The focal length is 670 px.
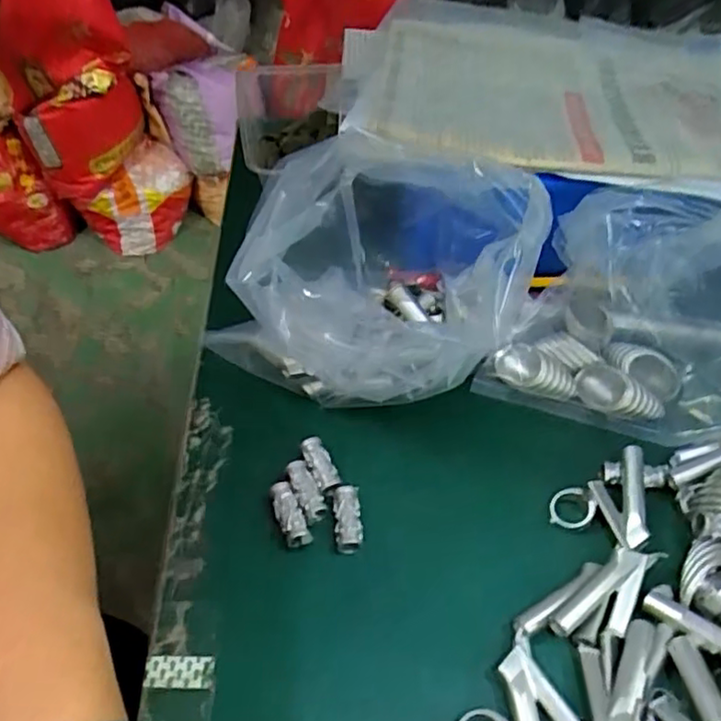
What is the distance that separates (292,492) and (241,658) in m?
0.079

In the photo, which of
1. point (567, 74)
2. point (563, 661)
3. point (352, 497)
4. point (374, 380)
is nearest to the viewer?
point (563, 661)

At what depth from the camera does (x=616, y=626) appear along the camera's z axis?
293 mm

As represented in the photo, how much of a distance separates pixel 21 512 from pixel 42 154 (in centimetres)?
183.5

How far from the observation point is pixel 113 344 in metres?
1.507

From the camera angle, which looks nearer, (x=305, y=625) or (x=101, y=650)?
(x=101, y=650)

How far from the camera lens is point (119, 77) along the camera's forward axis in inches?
76.26

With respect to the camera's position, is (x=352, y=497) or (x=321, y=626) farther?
(x=352, y=497)

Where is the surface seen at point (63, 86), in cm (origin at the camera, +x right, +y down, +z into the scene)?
(-80.5, -74.3, 181.9)

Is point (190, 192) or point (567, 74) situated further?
point (190, 192)

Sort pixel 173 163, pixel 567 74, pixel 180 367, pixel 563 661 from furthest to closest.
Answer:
1. pixel 173 163
2. pixel 180 367
3. pixel 567 74
4. pixel 563 661

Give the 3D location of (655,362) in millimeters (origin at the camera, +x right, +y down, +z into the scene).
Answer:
(172, 1, 391)

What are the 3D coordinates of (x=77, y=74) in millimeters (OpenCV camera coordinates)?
(-757, -767, 1793)

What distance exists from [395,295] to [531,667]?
195 mm

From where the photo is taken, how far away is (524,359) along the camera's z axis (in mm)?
396

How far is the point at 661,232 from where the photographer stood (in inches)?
13.92

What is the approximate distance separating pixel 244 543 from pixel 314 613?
4.9 cm

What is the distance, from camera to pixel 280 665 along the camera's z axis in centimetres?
29.0

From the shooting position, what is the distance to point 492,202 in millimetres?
389

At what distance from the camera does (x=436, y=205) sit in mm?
400

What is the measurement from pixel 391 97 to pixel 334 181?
127 millimetres

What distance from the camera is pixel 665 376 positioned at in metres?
0.389

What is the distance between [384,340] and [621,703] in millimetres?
209
